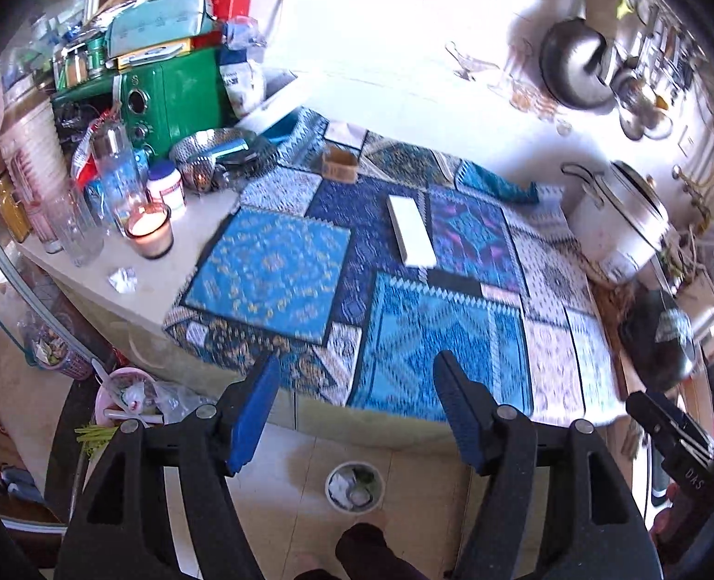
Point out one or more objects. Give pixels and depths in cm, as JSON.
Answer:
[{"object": "trash bin", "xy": [355, 487], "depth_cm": 72.7}]

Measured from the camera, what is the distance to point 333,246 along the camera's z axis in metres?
0.43

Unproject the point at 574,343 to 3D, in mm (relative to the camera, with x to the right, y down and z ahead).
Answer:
(389, 97, 391)

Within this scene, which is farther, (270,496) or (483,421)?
(270,496)

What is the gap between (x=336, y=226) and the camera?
1.504 ft

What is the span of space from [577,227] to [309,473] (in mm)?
1093

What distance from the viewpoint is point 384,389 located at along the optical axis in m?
0.31

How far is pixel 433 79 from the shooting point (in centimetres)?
46.3

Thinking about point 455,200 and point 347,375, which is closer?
point 347,375

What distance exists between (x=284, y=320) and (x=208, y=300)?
0.10 meters

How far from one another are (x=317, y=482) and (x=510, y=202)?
3.464 ft

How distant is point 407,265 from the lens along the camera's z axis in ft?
1.43

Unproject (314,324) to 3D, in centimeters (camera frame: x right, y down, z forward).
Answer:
(-5.2, 4.2, 34.3)

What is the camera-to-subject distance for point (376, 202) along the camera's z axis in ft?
1.70

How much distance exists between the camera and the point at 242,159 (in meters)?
0.43

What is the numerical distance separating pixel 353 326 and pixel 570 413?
1.185 ft

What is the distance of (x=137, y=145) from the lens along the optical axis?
12.56 inches
